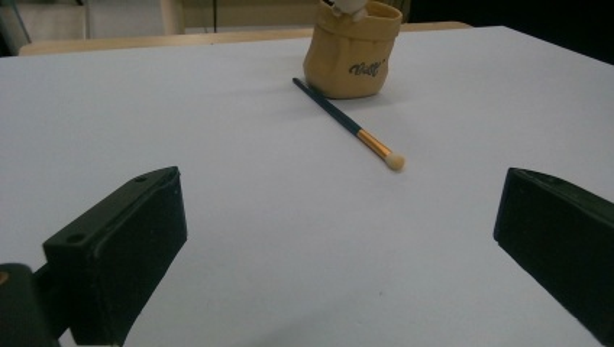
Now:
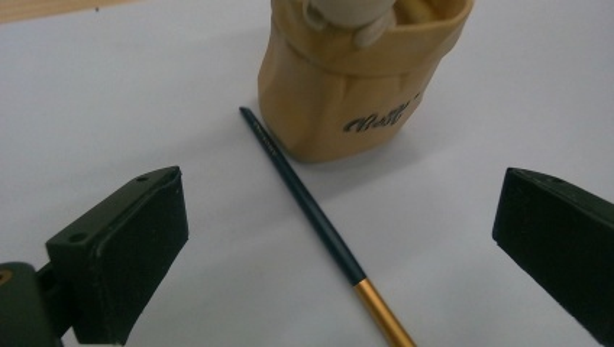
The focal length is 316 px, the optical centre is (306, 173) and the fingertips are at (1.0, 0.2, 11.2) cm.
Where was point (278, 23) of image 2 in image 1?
[319, 22]
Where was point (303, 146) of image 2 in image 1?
[328, 83]
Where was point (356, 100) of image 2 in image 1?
[354, 53]
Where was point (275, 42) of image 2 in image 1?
[316, 34]
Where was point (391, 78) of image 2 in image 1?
[369, 42]
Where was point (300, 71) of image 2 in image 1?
[328, 41]
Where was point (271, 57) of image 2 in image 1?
[313, 44]
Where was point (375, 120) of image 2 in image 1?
[364, 68]
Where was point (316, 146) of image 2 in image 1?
[335, 81]
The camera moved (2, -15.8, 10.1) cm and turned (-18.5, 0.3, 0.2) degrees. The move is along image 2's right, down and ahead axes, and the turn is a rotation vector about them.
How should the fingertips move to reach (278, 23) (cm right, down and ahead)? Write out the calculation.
In image 1: (319, 22)
Lens distortion: small
Without the rotation = (319, 22) rotated by (18.5, -0.3, -0.2) degrees = (320, -133)
Parallax in y = -133 - 23 = -156 px
Pixels from centre = -133 - 173 = -306 px
Depth = (focal length * move down - pixels from centre * move ahead) / parallax = (316 * (-15.8) - (-306) * 10.1) / (-156) = (-4992.8 - (-3090.6)) / (-156) = -1902.2 / (-156) = 12.2 cm
Right of the camera = (x - centre x) * depth / focal length = (278 - 306) * 12.2 / 316 = -1.1 cm
Down from the camera = (y - centre y) * depth / focal length = (23 - 173) * 12.2 / 316 = -5.8 cm
From the fingertips = (right, down, depth) - fingertips = (-1.1, -5.8, 12.2) - (1.0, 0.2, 11.2) = (-2.1, -6.0, 1.0) cm
Would closing now pinch that exact spot? no
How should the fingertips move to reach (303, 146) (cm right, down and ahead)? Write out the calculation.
In image 1: (328, 83)
Lens distortion: small
Without the rotation = (328, 83) rotated by (18.5, -0.3, -0.2) degrees = (329, -43)
Parallax in y = -43 - 146 = -189 px
Pixels from centre = -43 - 173 = -216 px
Depth = (focal length * move down - pixels from centre * move ahead) / parallax = (316 * (-15.8) - (-216) * 10.1) / (-189) = (-4992.8 - (-2181.6)) / (-189) = -2811.2 / (-189) = 14.9 cm
Right of the camera = (x - centre x) * depth / focal length = (303 - 306) * 14.9 / 316 = -0.1 cm
Down from the camera = (y - centre y) * depth / focal length = (146 - 173) * 14.9 / 316 = -1.3 cm
From the fingertips = (right, down, depth) - fingertips = (-0.1, -1.3, 14.9) - (1.0, 0.2, 11.2) = (-1.1, -1.5, 3.7) cm
Would closing now pinch that exact spot? no
